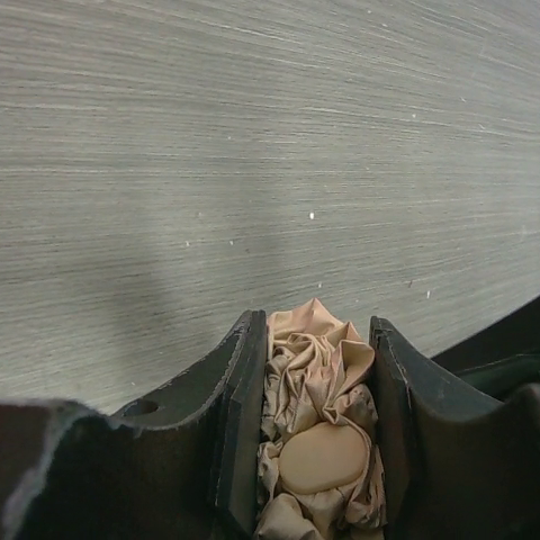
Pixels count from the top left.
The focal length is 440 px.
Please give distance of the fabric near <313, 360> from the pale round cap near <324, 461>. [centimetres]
Close to 2.9 cm.
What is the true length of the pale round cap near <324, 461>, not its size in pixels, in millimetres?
Around 22 mm, longest side.
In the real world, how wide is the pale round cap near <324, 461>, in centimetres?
Roughly 1.5 cm.
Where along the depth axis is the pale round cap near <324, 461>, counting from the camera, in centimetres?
10.7 cm from the camera.
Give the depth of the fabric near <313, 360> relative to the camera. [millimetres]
It's 126 mm away.
